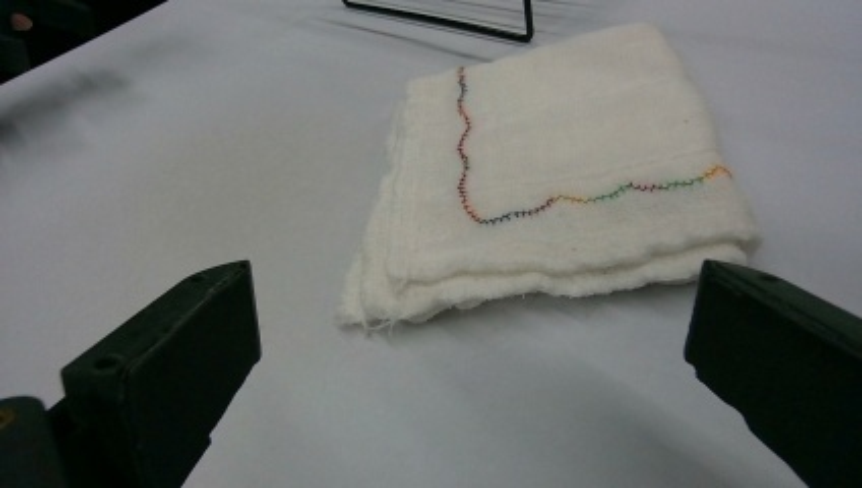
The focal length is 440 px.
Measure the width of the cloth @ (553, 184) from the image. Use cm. It's about 13.1 centimetres across.
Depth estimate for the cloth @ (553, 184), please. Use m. Depth: 0.167 metres.
